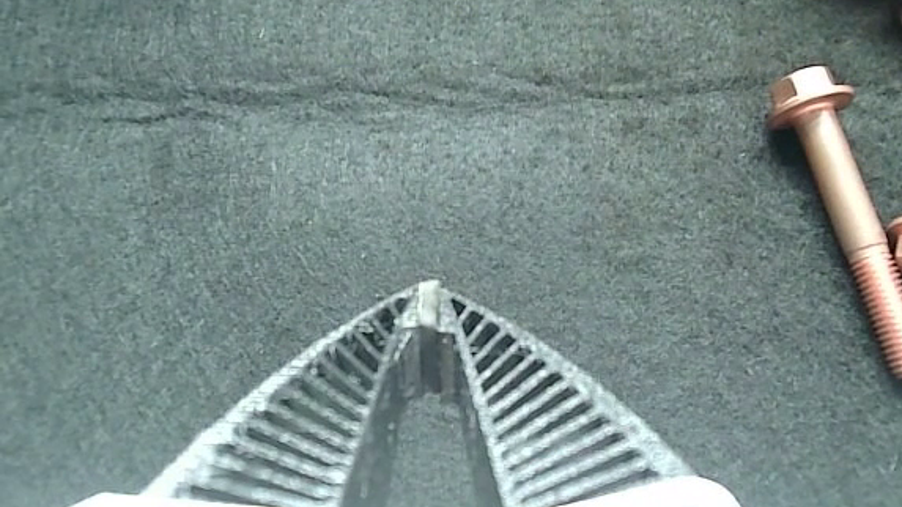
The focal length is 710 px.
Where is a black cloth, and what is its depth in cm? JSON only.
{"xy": [323, 66], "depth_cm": 19.5}
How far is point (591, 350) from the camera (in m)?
0.165
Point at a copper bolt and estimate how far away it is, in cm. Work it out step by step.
Location: (809, 98)
Opposite edges: (799, 70), (889, 369)
Span in pixels = √((889 − 799)² + (369 − 70)²) = 312 px
True span ≈ 7.3 cm
Distance = focal length × true span ÷ span in pixels = 710 × 7.3 ÷ 312 = 16.6 cm
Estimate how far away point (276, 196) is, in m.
0.181
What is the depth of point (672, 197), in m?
0.179
